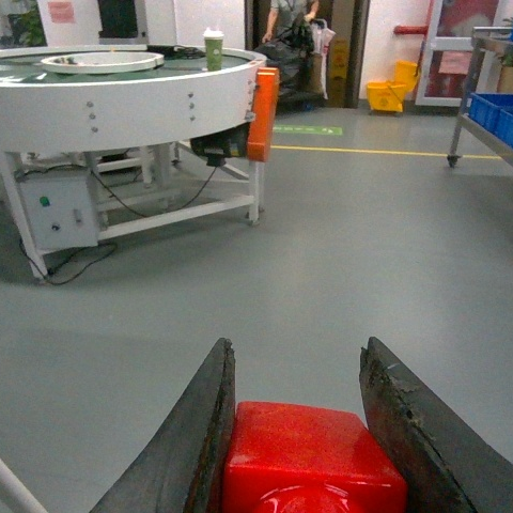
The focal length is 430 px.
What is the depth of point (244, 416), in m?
0.091
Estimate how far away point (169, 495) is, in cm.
6.0
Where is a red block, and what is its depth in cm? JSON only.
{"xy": [307, 453], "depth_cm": 7.8}
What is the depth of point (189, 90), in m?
1.694
